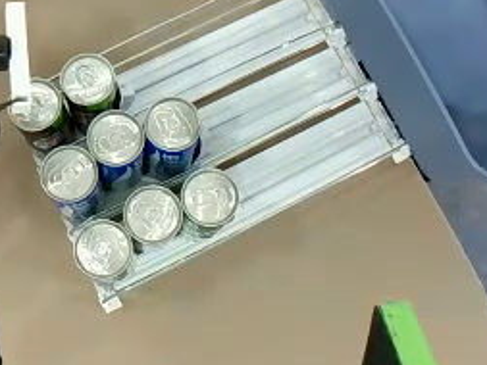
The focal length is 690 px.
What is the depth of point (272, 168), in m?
0.750
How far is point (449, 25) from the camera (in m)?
0.637
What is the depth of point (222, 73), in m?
0.777
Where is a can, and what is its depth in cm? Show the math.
Pixel: (70, 171)
Edges: (49, 195), (97, 171)
Apparent size = sqrt((97 - 49)**2 + (195 - 171)**2) = 54 px
Real size ~ 4.8 cm
Depth = focal length * real size / apparent size = 690 * 4.8 / 54 = 61.3 cm
